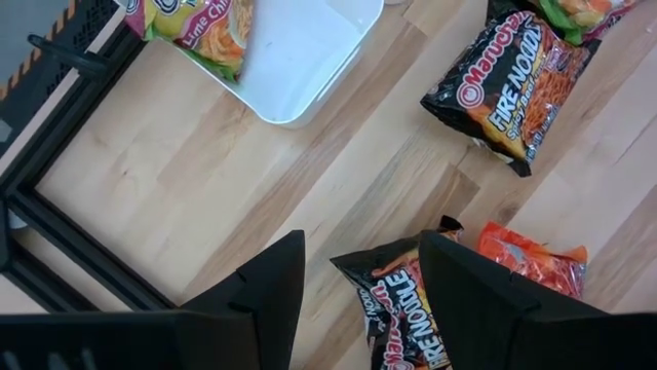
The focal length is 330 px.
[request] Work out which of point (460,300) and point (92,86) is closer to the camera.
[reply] Point (460,300), it seems.
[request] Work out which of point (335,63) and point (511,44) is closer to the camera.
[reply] Point (511,44), it seems.
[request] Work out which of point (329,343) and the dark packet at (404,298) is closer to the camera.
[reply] The dark packet at (404,298), it seems.
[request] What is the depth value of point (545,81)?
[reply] 11.7 inches or so.
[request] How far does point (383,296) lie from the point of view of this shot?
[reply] Close to 10.8 inches.
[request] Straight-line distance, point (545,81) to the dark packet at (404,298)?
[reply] Roughly 9.1 inches.
